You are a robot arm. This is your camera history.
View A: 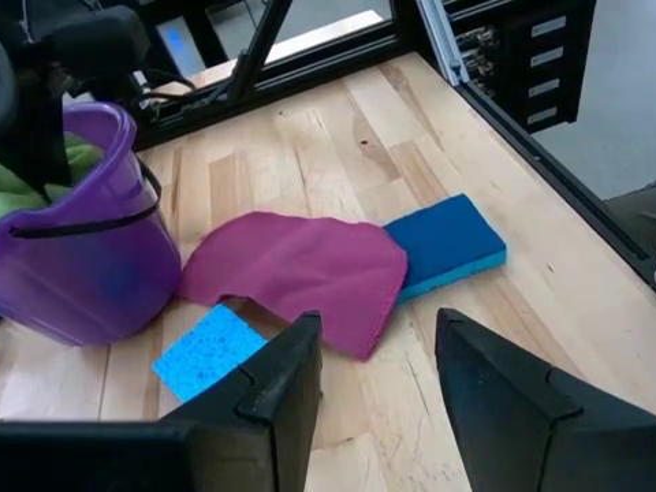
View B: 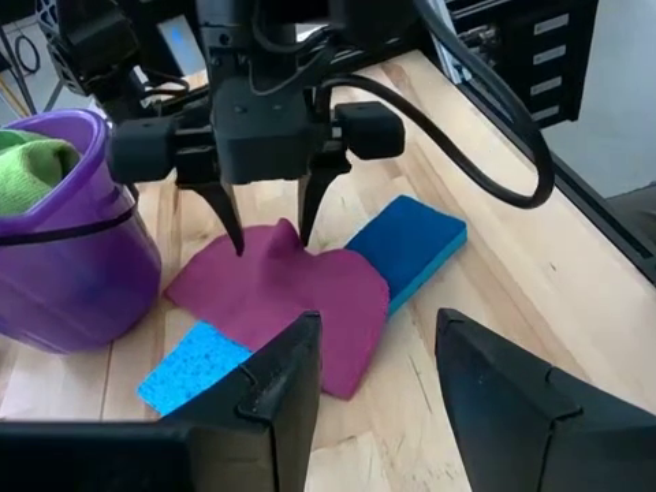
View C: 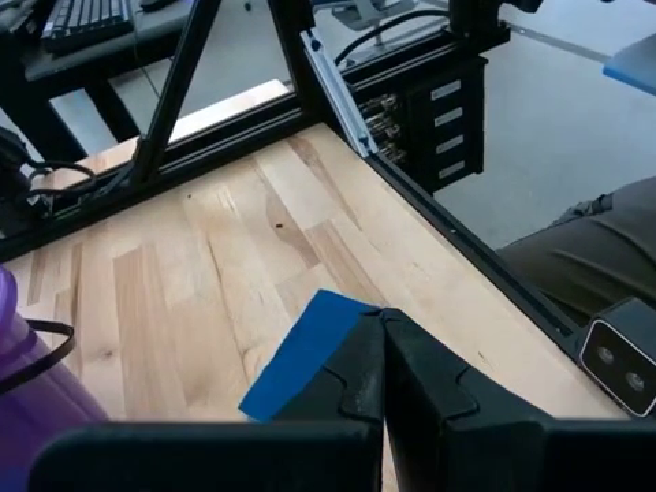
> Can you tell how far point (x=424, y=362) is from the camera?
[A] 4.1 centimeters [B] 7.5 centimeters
[B]
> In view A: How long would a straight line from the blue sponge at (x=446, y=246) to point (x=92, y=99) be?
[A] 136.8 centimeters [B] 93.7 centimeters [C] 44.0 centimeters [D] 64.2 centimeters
[C]
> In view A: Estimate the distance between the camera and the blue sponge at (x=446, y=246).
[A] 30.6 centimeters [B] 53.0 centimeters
[A]
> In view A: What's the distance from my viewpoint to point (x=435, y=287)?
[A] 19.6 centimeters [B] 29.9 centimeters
[B]
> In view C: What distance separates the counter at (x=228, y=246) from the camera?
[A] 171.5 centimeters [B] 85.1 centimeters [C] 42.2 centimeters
[C]
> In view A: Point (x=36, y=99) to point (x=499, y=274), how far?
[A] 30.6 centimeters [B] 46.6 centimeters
[A]
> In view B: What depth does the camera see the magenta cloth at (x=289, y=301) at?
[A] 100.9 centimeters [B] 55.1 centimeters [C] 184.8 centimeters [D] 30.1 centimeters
[D]
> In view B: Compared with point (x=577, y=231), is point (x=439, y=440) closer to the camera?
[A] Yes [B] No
[A]
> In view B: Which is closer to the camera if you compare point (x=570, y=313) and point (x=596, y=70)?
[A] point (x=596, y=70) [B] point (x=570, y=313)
[B]
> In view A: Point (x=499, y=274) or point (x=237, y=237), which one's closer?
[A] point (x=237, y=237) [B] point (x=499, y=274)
[B]
